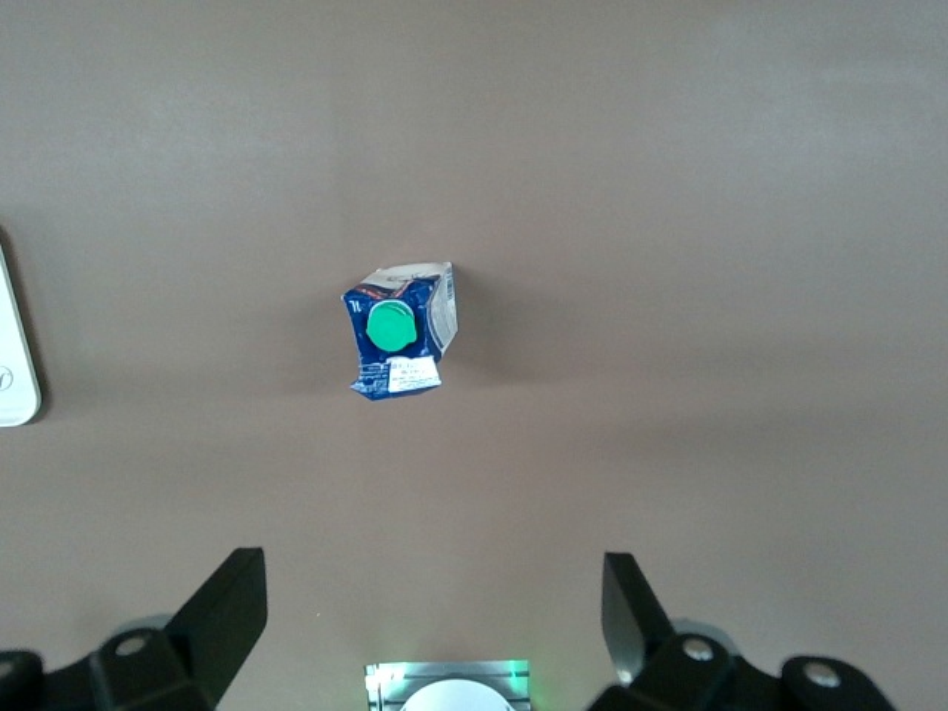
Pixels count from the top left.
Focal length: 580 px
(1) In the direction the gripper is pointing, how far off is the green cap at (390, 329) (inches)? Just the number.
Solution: 9
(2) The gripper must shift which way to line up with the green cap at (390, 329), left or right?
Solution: left
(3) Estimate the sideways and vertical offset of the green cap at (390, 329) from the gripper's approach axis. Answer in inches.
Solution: left 2 and up 2
